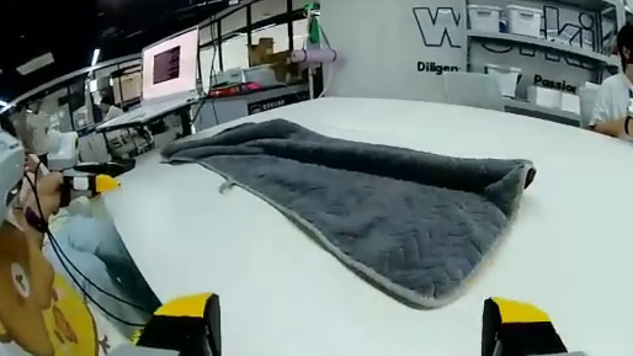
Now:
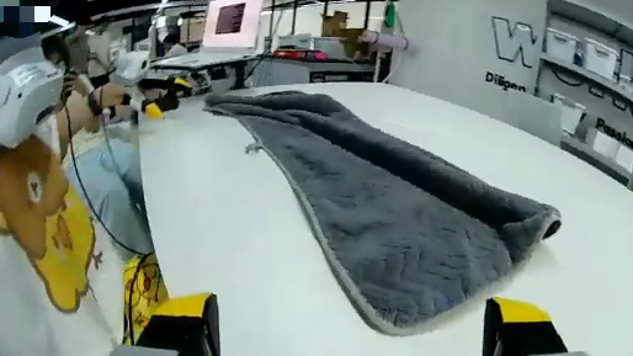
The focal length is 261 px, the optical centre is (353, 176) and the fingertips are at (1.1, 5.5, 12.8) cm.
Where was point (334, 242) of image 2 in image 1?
[345, 246]
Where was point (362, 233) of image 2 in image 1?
[368, 231]
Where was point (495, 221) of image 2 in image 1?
[477, 186]
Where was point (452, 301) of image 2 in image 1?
[473, 261]
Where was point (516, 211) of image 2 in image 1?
[493, 173]
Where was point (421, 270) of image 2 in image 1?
[433, 245]
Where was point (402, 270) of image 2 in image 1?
[419, 250]
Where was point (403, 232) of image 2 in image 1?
[402, 219]
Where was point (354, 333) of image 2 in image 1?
[391, 317]
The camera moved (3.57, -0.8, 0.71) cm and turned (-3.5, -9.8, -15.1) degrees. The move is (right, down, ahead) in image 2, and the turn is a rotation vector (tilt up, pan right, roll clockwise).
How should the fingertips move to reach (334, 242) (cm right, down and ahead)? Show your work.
Match in image 1: (345, 246)
Lens distortion: small
Without the rotation = (345, 246) rotated by (3.5, 9.8, 15.1) degrees = (373, 231)
Disparity in x = 373 - 334 = 39 px
Pixels from centre = 373 - 353 = 20 px
Depth = (focal length * move right - pixels from centre * move ahead) / disparity = (261 * 3.57 - 20 * 0.71) / 39 = (931.77 - 14.2) / 39 = 917.57 / 39 = 23.5 cm
Right of the camera: about -1.7 cm
Down from the camera: about 6.1 cm
Offset = (right, down, depth) - fingertips = (-1.7, 6.1, 23.5) - (1.1, 5.5, 12.8) = (-2.8, 0.6, 10.7) cm
If I closed now, would that point be between the fingertips? no
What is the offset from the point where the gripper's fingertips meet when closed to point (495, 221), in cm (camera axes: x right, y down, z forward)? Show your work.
Match in image 1: (477, 186)
Lens distortion: too large to triangulate
Depth by eye: about 28.0 cm
Right of the camera: about 17.3 cm
Down from the camera: about 5.4 cm
Offset = (right, down, depth) - fingertips = (17.3, 5.4, 28.0) - (1.1, 5.5, 12.8) = (16.2, -0.1, 15.2) cm
If I closed now, would that point be between the fingertips? no
